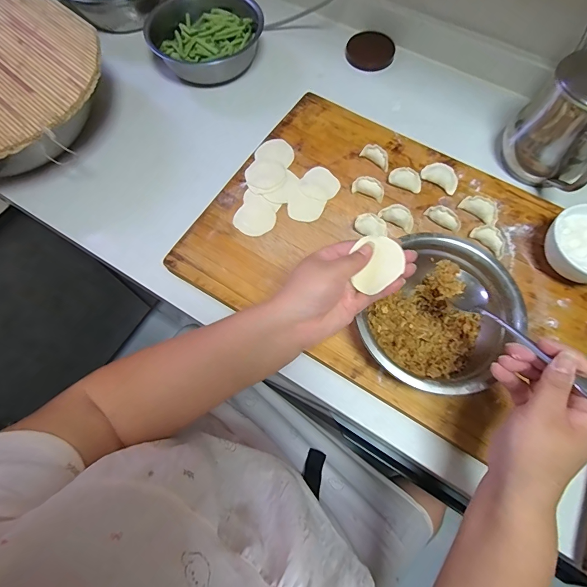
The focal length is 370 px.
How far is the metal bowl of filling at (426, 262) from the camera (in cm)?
40.9
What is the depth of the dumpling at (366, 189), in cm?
49.8
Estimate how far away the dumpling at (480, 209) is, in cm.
48.5
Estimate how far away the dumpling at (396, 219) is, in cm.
48.2
